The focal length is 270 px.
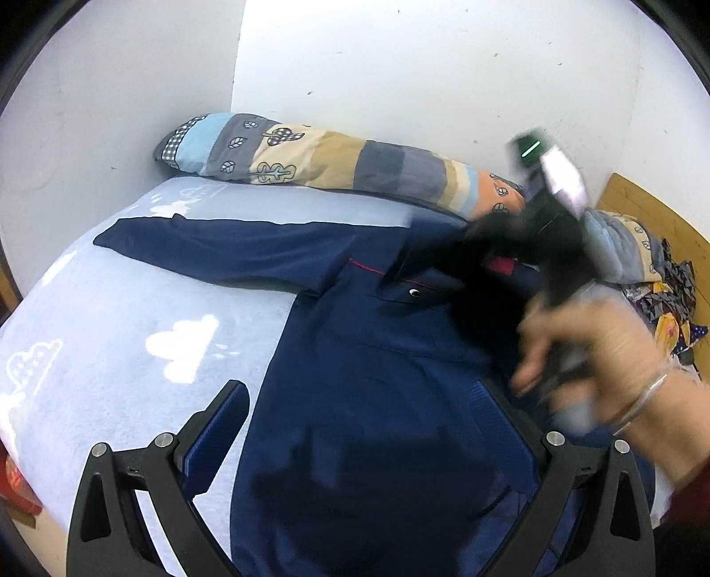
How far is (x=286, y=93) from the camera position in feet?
3.04

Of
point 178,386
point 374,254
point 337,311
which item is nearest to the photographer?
point 178,386

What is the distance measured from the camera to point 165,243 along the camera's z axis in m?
0.38

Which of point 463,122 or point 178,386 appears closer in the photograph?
point 178,386

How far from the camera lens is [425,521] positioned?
157 millimetres

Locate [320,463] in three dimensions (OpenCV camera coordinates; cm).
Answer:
(-2.8, 12.7, 18.8)

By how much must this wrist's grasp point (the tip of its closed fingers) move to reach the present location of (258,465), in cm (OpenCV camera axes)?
(-7.4, 9.2, 4.4)

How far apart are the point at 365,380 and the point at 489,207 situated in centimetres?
59.0

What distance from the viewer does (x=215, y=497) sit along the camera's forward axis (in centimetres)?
15.0

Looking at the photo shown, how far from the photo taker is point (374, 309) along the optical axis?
32.5 centimetres

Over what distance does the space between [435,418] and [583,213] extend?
0.710 feet

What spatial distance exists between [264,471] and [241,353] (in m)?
0.12

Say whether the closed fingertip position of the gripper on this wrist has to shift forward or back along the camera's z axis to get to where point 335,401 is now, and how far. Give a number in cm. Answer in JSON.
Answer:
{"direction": "forward", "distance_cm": 10.3}

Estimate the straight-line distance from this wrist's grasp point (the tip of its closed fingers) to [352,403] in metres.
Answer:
0.12

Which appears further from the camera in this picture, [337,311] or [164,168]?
[164,168]

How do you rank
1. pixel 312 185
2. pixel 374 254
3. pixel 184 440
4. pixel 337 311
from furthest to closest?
pixel 312 185 → pixel 374 254 → pixel 337 311 → pixel 184 440

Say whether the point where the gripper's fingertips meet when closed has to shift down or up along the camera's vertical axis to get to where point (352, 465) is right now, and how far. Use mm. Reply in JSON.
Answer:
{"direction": "down", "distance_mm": 95}

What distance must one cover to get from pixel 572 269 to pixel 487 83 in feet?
3.75

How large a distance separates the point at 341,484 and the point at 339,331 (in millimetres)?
157

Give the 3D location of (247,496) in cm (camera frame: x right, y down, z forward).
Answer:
(-7.9, 14.3, 15.3)

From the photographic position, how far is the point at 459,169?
65.1cm

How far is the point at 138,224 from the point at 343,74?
968 millimetres

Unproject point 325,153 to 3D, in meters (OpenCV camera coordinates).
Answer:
(-0.080, -0.372, 0.638)

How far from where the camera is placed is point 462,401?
0.25m

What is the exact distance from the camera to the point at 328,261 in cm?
37.2

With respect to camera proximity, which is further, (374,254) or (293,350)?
(374,254)

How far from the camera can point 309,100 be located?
37.25 inches
